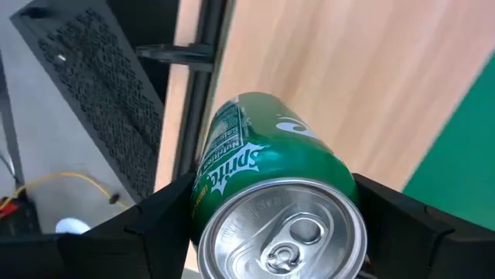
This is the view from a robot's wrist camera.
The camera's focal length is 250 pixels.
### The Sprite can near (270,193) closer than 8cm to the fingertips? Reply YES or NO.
YES.

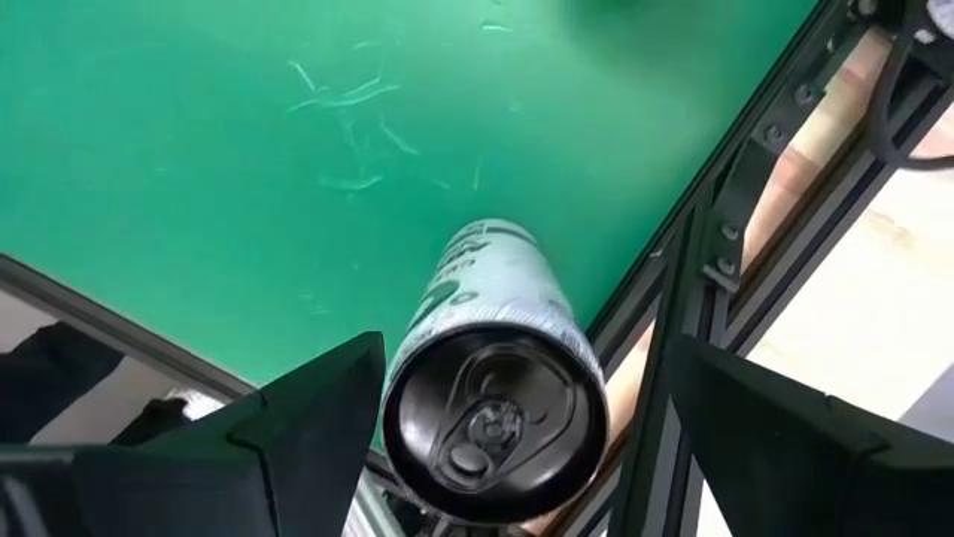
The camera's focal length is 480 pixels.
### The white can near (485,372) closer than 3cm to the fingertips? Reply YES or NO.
YES.

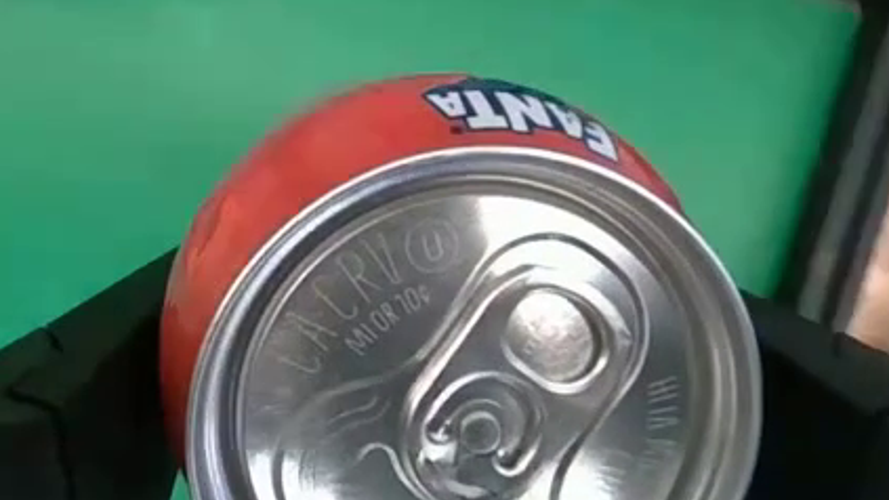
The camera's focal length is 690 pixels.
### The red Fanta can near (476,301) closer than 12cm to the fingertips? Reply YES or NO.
YES.

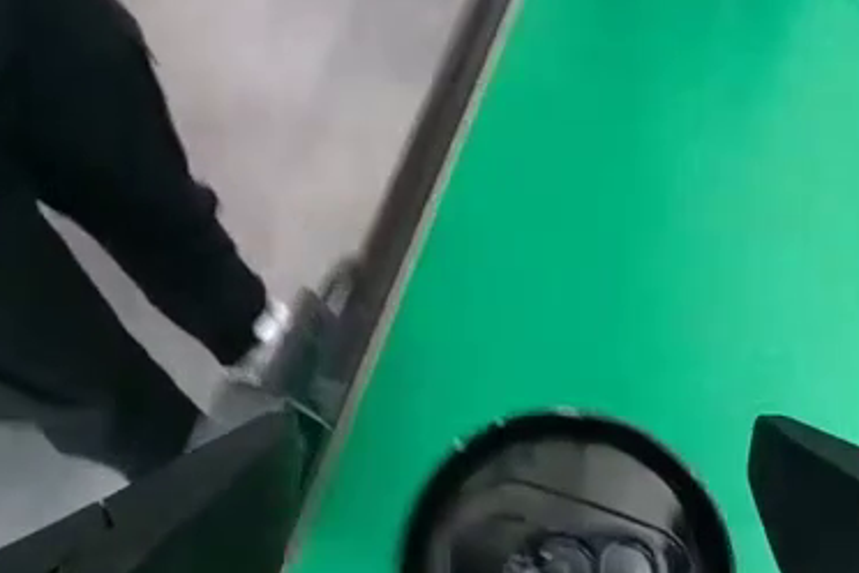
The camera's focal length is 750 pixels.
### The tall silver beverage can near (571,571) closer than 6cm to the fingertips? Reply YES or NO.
YES.

